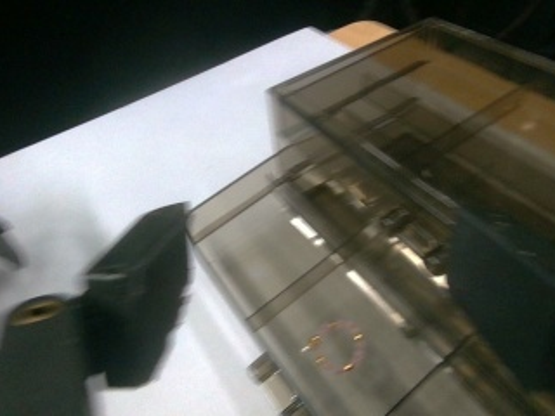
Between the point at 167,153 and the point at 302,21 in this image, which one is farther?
the point at 302,21

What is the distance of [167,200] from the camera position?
314 mm

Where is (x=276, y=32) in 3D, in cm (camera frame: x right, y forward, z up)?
(-0.1, 58.1, 27.2)

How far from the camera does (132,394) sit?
217 millimetres

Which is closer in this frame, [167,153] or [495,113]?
[495,113]

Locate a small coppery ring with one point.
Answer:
(337, 345)

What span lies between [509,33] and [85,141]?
1.45m

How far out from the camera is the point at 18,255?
0.20 m

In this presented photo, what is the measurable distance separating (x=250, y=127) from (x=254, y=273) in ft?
0.54

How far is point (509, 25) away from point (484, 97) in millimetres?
1332

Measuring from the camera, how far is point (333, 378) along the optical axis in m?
0.21

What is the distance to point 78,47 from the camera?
1.444ft

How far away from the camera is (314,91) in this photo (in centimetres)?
22.6

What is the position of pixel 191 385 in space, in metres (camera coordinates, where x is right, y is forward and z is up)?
(-0.049, 0.216, -0.102)

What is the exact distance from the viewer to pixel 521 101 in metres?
0.23

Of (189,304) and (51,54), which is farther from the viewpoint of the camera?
(51,54)

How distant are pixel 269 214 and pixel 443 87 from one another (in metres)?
0.16

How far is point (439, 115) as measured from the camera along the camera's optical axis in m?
0.28
